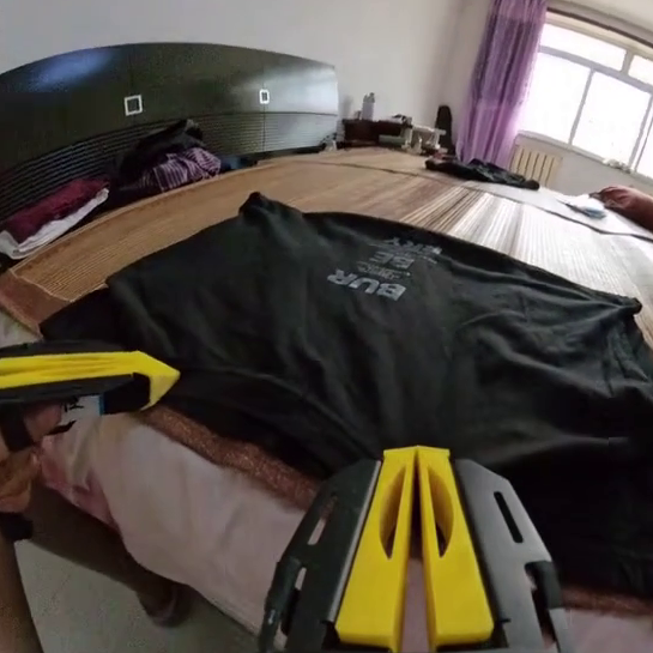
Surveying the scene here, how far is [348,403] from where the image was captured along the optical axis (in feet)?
0.798

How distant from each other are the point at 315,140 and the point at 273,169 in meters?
1.338

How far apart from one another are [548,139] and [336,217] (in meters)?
4.749

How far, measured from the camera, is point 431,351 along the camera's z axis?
29.9 cm

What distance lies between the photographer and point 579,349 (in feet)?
1.005

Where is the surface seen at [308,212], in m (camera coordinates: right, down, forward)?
(-0.042, -0.229, 0.687)

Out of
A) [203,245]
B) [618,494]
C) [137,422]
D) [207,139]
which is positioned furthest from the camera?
[207,139]

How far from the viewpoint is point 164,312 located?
14.27 inches

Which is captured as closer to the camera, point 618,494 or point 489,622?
point 489,622

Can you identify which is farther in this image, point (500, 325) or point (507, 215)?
point (507, 215)

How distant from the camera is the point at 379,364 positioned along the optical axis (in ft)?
0.919

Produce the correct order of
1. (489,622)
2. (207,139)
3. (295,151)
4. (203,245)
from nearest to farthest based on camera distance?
(489,622), (203,245), (207,139), (295,151)

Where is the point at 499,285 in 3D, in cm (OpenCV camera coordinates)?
(23.2, -6.5, 43.0)

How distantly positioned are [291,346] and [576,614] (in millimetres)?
292

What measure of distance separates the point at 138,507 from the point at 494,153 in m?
5.047

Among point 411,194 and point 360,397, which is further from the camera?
point 411,194

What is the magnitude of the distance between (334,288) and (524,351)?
0.718ft

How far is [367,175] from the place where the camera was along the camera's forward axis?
115.1cm

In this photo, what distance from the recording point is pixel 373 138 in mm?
2617

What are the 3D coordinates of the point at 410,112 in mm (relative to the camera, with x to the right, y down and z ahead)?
(805, -2565, 3604)

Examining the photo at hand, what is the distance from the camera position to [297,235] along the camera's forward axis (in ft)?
1.825

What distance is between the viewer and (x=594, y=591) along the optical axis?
11.1cm
